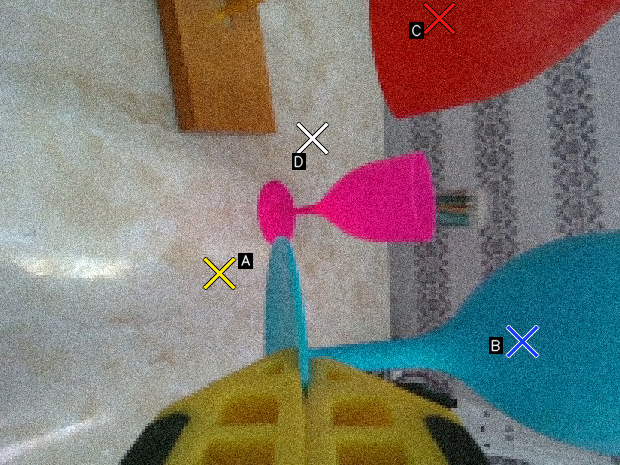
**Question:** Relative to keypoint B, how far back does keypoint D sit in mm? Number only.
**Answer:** 410

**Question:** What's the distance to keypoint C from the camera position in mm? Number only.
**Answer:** 178

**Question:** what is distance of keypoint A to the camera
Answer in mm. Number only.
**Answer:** 348

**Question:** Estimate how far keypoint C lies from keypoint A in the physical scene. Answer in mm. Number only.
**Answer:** 260

